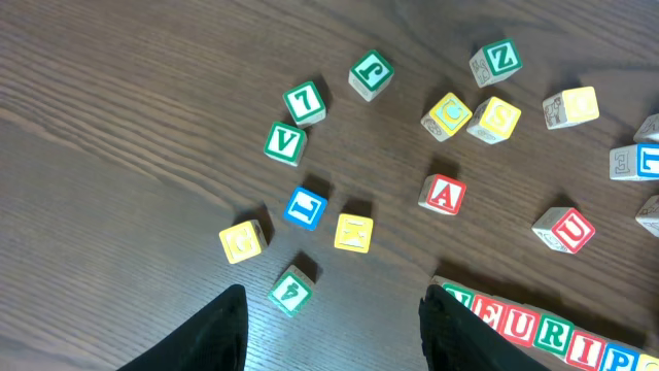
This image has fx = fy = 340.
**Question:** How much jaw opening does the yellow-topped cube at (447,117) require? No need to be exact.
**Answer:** Something like 0.04 m.

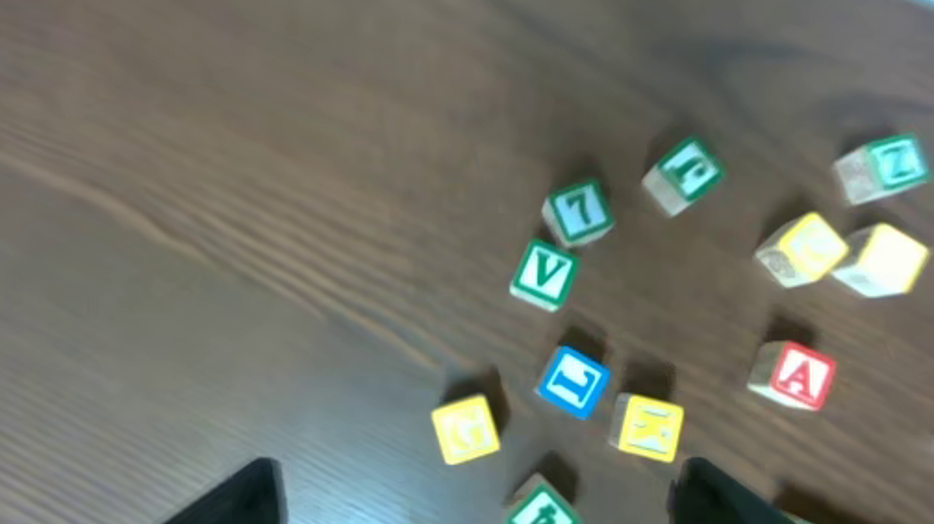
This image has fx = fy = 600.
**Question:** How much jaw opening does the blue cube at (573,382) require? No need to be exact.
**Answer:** Something like 0.03 m.

